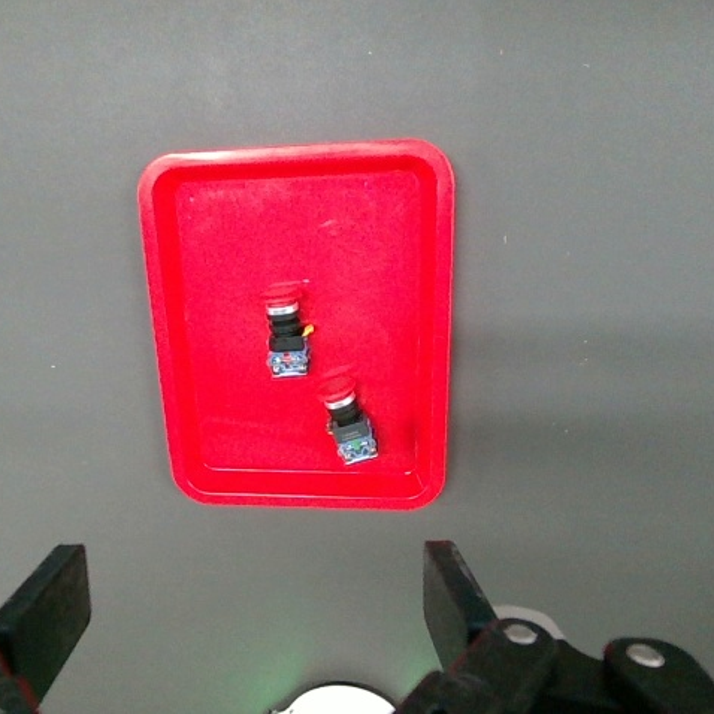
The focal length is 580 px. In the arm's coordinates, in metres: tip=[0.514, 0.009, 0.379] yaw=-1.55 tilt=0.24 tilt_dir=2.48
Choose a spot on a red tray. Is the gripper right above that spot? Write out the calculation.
Red tray: pixel (215, 296)
Where the gripper would land: (345, 317)
Gap right in the picture ≈ -0.122 m
Gap up in the picture ≈ 0.019 m
Picture right, in the arm's axes = (cos(yaw), sin(yaw)) = (cos(-1.55), sin(-1.55)) = (0.021, -1.000)
Picture up, in the arm's axes = (-sin(yaw), cos(yaw)) = (1.000, 0.021)
Move = gap right × picture right + gap up × picture up = -0.122 × (0.021, -1.000) + 0.019 × (1.000, 0.021) = (0.016, 0.122) m
Goal = tip + move = (0.514, 0.009) + (0.016, 0.122) = (0.530, 0.131) m
Distance to move = √(0.016² + 0.122²) = 0.123 m
Lined up (within 0.02 m)? 0.123 ≥ 0.02, so no
